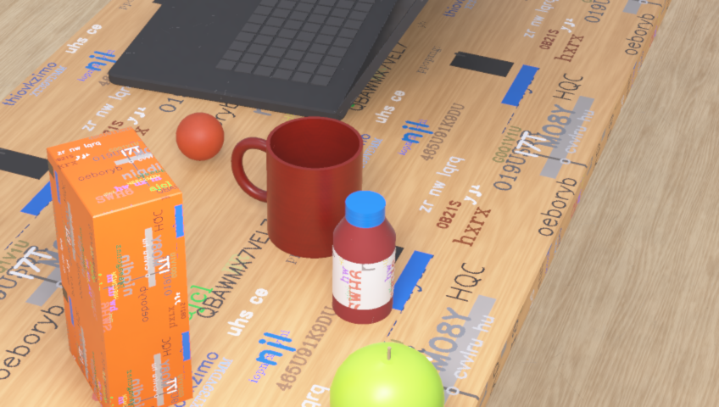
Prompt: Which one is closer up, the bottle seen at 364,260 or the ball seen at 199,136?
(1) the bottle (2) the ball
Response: 1

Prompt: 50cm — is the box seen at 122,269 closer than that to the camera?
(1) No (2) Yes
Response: 1

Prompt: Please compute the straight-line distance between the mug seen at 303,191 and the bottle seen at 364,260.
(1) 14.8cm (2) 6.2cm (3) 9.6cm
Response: 3

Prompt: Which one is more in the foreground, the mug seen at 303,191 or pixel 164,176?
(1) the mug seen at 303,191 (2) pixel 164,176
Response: 2

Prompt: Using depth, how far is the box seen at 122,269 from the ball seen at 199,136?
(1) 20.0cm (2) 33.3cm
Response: 2

